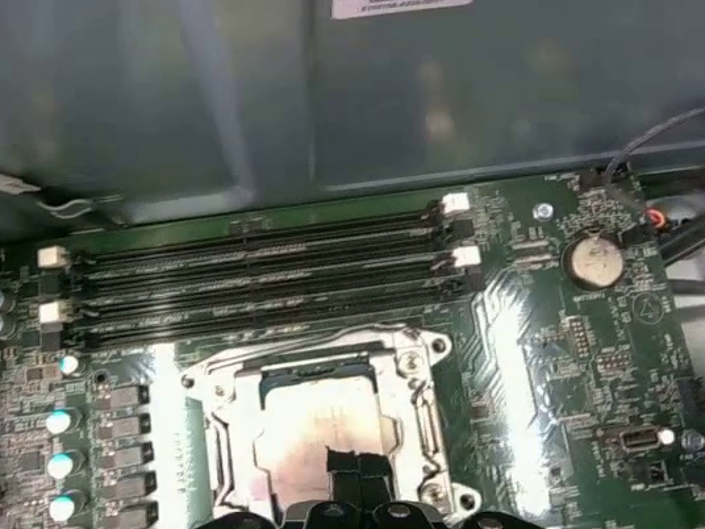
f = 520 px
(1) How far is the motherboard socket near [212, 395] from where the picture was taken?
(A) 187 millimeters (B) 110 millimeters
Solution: A
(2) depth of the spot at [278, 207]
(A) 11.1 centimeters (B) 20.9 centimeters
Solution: B
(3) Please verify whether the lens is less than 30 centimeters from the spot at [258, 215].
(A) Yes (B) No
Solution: A
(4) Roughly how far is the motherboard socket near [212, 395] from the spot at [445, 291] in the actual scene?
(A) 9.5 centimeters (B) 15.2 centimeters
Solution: A
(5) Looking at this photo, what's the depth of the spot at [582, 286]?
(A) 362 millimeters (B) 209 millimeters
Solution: B
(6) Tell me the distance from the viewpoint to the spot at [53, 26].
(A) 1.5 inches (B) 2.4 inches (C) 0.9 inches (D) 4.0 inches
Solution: D
